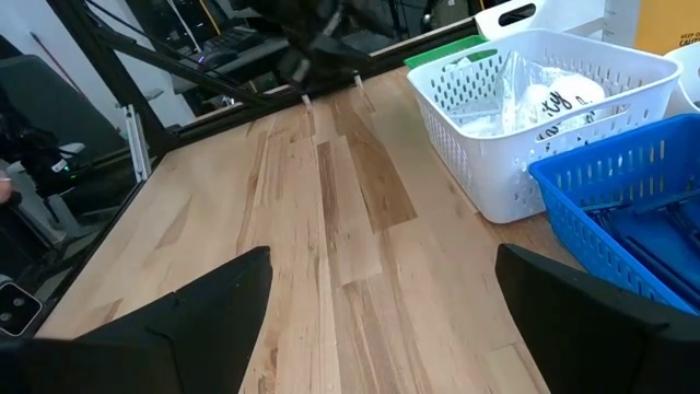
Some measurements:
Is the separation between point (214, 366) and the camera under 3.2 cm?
nope
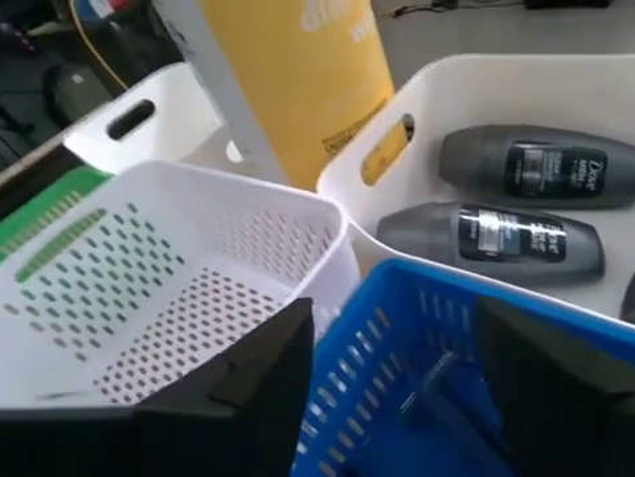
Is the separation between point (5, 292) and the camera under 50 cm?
yep
